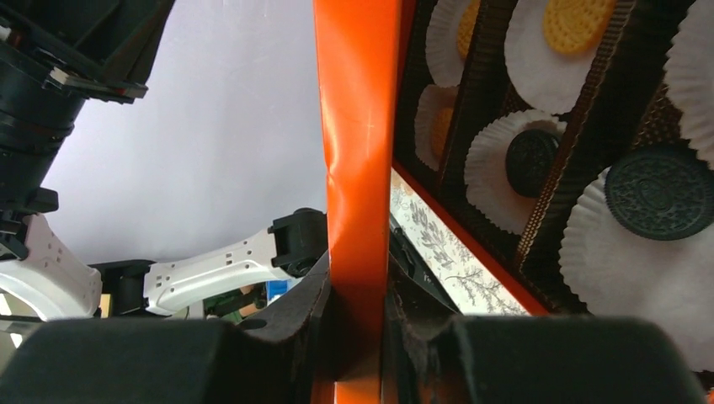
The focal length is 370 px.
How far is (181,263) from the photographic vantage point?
497 millimetres

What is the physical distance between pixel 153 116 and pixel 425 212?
1.703 feet

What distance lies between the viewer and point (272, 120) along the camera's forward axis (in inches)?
27.83

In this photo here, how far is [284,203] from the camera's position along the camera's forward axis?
809 millimetres

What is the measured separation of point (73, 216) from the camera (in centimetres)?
68.5

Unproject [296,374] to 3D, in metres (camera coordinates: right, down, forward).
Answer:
(-0.009, 0.024, 0.053)

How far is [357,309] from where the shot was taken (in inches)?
3.94

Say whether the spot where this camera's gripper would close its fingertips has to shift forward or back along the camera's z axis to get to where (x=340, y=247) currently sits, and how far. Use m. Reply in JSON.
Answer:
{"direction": "back", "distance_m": 0.056}

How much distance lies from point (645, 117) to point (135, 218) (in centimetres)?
80.6

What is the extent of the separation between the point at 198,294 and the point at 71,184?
0.381 meters

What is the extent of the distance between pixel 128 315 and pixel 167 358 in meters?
0.550

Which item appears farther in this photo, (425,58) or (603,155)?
(425,58)

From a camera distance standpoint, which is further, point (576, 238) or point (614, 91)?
point (576, 238)

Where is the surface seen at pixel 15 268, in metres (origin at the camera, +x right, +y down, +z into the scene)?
(-0.326, 0.058, 0.341)

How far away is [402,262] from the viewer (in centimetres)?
46.3

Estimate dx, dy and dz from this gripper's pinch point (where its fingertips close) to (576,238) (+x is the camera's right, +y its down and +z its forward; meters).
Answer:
(0.126, 0.001, 0.061)

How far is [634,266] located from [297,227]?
1.197 ft

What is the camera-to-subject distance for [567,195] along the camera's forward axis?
210 mm

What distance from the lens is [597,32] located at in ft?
0.678

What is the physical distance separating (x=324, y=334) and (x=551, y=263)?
20.2 centimetres

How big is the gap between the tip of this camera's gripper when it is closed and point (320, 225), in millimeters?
332

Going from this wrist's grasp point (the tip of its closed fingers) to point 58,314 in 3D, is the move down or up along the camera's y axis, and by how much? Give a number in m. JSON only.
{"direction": "down", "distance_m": 0.109}

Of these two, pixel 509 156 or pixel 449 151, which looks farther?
pixel 449 151

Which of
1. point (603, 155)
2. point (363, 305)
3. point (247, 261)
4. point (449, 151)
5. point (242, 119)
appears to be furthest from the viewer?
point (242, 119)

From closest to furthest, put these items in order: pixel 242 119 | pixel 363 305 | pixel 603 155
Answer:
1. pixel 363 305
2. pixel 603 155
3. pixel 242 119

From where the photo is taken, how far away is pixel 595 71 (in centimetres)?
18.3

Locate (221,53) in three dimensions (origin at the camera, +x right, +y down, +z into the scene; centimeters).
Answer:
(-23.9, -26.2, 61.9)
